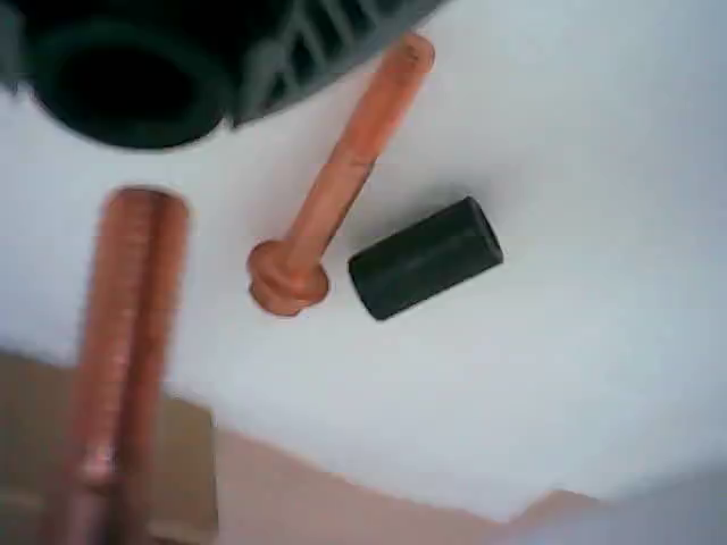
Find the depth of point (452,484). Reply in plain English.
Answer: It's 20.3 centimetres away.
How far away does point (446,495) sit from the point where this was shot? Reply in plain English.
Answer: Looks like 20.3 centimetres.
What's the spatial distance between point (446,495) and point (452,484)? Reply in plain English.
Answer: They're about 0.5 centimetres apart.
